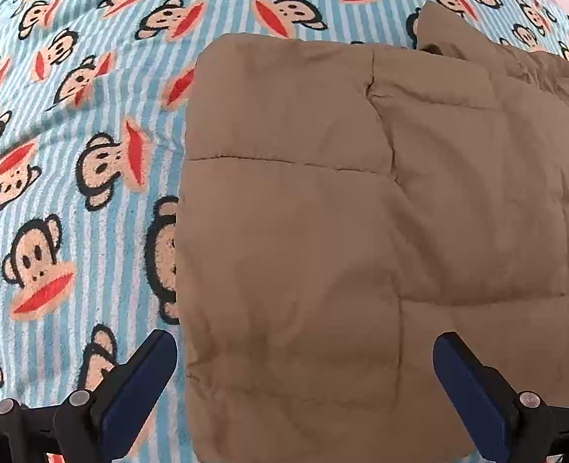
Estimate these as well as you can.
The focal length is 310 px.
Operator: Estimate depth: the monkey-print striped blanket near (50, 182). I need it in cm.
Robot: Approximately 20.6 cm
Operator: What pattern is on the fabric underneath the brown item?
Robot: It has cartoon monkey faces over wavy blue and white stripes.
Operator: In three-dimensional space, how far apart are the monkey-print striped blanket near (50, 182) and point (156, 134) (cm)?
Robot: Approximately 10.5 cm
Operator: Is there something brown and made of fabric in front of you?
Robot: Yes, there is.
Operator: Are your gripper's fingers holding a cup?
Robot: No, there's no cup.
